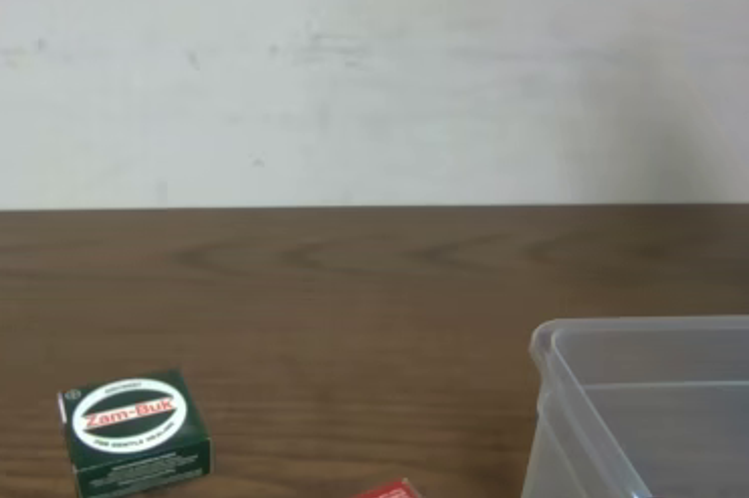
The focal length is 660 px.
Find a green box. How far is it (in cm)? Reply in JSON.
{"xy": [138, 438], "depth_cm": 31.4}
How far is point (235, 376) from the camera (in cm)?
39.7
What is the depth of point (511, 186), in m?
0.625
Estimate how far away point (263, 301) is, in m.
0.472
